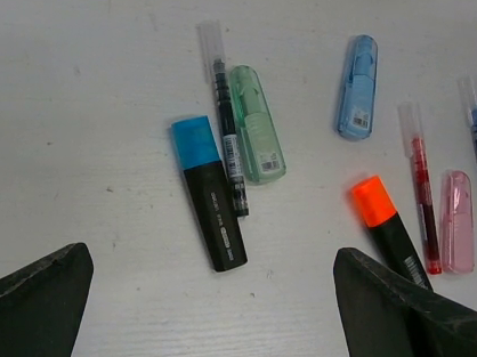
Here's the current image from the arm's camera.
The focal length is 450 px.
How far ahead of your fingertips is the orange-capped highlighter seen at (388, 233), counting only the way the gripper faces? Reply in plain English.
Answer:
11.6 cm or so.
